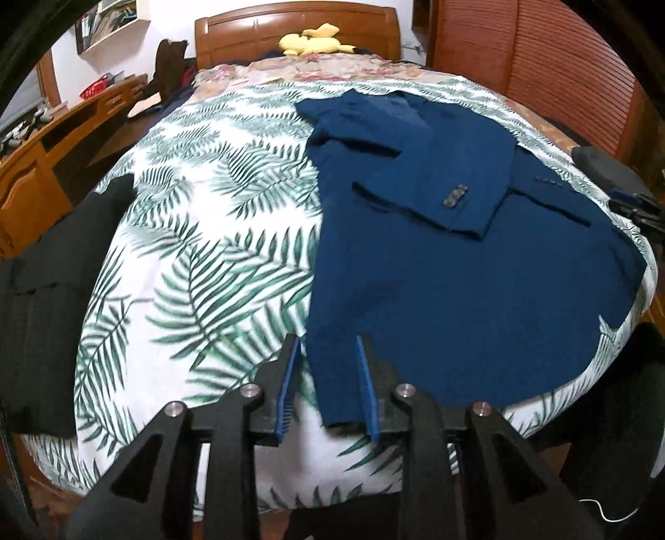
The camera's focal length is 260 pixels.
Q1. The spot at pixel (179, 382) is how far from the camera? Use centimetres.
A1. Around 11.7 centimetres

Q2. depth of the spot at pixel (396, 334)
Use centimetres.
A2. Around 14.7 centimetres

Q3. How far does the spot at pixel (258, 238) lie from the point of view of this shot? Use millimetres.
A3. Around 211 millimetres

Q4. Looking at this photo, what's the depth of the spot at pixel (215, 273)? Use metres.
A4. Around 0.180 metres

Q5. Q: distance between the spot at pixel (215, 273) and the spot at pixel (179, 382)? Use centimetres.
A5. Around 8.9 centimetres

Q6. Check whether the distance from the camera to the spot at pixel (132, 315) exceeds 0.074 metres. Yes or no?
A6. Yes

